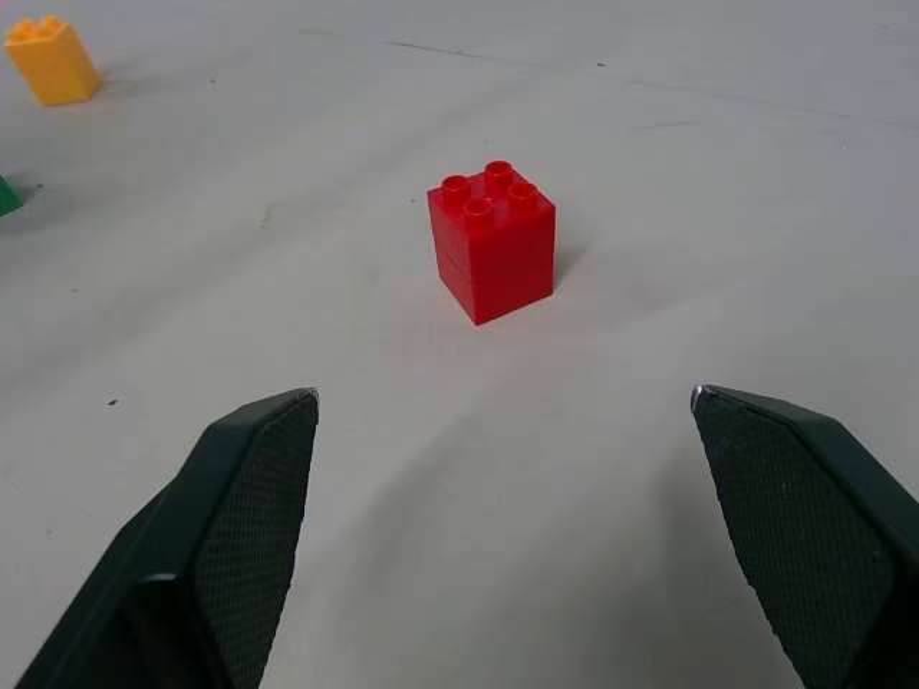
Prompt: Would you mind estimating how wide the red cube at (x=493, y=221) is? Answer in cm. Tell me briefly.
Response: To fit around the red cube at (x=493, y=221), the fingers should spread 4.2cm.

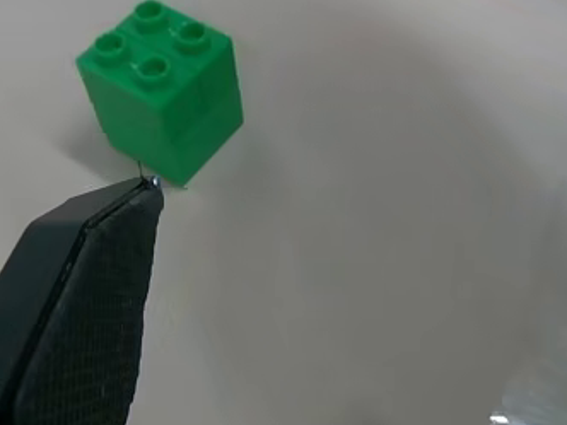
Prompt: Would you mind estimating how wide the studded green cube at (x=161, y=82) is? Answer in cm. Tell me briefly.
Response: To fit around the studded green cube at (x=161, y=82), the fingers should spread 4.7cm.

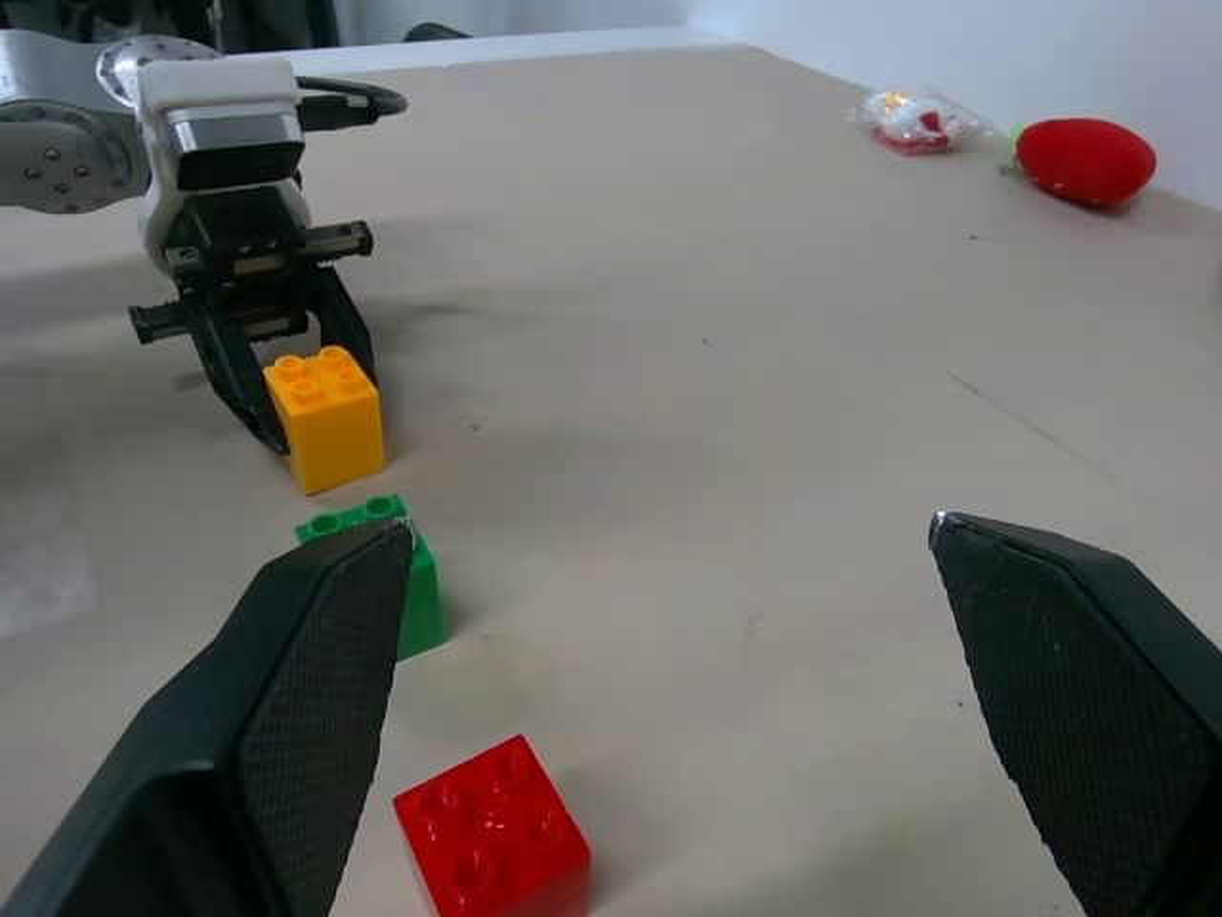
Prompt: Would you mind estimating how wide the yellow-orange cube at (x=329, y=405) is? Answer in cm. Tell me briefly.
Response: To fit around the yellow-orange cube at (x=329, y=405), the fingers should spread 3.2cm.

